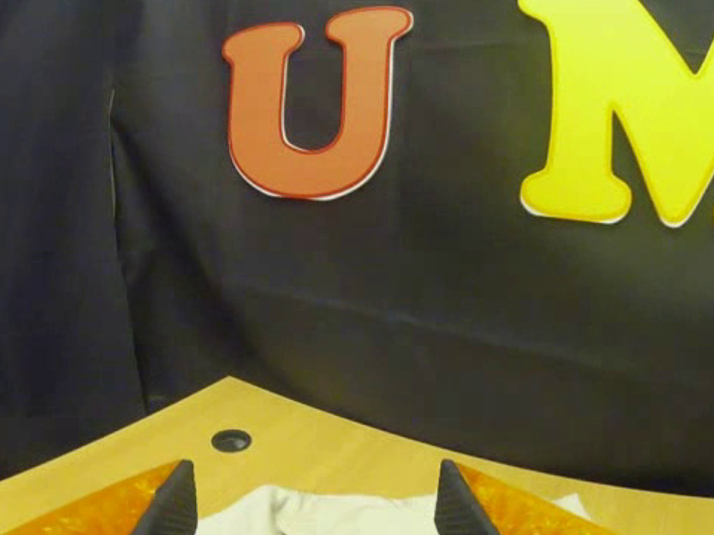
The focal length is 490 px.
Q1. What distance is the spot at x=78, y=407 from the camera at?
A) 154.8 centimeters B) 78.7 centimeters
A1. B

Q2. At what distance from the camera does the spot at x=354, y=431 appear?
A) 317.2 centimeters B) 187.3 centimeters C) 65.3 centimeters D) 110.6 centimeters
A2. C

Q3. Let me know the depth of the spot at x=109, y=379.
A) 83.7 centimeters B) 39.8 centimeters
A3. A

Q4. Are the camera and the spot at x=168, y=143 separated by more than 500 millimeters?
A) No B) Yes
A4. B

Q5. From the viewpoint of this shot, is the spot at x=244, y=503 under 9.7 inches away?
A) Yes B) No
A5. B

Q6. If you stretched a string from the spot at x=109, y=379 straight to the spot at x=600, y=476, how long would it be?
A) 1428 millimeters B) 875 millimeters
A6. B

